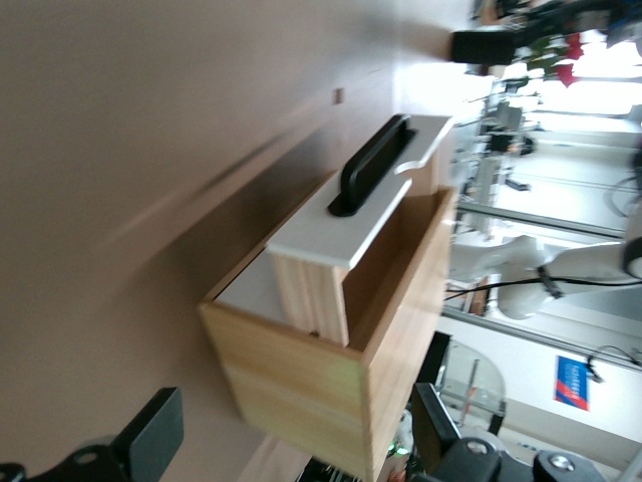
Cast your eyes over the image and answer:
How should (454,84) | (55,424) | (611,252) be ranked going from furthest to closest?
(454,84) > (611,252) > (55,424)

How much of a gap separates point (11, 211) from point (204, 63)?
21.3 centimetres

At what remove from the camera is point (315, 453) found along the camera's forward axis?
512 millimetres

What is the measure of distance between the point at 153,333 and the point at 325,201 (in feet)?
0.708

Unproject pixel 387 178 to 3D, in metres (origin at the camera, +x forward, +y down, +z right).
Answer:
(0.395, -0.068, 0.065)

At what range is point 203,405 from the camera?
1.577 ft

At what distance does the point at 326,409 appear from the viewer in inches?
16.68

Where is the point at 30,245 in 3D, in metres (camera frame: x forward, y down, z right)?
(0.269, 0.000, -0.205)

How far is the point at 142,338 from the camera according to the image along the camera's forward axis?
1.230ft

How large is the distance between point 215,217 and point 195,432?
0.884ft

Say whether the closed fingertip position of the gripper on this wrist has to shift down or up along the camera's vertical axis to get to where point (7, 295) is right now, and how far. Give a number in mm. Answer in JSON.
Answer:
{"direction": "up", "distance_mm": 28}

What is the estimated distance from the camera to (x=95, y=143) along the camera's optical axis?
295mm

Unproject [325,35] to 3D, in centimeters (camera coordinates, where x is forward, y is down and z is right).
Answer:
(55.5, -30.1, 0.2)

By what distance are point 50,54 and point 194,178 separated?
156 millimetres

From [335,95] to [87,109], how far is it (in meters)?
0.410

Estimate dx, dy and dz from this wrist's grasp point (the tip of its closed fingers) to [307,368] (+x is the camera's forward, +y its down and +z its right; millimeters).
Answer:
(233, 63, -7)

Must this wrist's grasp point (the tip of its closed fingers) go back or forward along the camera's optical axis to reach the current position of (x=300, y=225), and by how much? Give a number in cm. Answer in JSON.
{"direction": "forward", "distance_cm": 18.4}

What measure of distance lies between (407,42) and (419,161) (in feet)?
1.966

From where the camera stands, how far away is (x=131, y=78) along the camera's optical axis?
12.20 inches

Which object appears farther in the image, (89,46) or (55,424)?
(55,424)

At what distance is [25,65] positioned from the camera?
246 millimetres

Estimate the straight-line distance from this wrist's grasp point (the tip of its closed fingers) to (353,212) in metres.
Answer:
0.210

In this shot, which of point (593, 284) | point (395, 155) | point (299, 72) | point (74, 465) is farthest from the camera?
point (593, 284)

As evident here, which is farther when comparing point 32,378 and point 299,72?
point 299,72

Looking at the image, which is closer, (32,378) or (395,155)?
(32,378)

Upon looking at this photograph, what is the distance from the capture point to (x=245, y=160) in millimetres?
456

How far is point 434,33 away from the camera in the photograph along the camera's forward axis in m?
1.062
